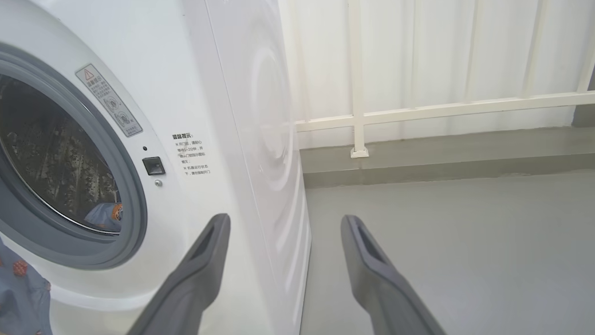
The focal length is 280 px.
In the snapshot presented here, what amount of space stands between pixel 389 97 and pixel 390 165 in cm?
24.7

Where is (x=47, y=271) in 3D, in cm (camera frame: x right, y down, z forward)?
(-43.2, 17.8, 43.6)

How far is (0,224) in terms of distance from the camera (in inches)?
15.59

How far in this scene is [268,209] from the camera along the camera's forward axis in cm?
40.9

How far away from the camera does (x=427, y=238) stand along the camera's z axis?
0.779 m

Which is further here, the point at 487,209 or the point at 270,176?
the point at 487,209

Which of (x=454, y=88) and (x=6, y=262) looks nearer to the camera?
(x=6, y=262)

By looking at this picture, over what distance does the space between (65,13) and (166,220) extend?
0.788 ft

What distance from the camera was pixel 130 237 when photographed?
14.54 inches

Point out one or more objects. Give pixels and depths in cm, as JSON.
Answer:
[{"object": "white railing", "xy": [427, 112], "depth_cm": 101.5}]

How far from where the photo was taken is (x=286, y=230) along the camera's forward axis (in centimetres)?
51.3

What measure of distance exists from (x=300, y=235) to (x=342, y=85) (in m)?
0.604

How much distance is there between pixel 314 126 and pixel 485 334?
752mm

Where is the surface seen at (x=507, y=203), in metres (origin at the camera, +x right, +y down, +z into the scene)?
(0.618, 0.106, 0.849)

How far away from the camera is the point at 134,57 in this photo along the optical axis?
242 mm

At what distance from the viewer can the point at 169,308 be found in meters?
0.062

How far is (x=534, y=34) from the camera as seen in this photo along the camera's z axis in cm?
91.9
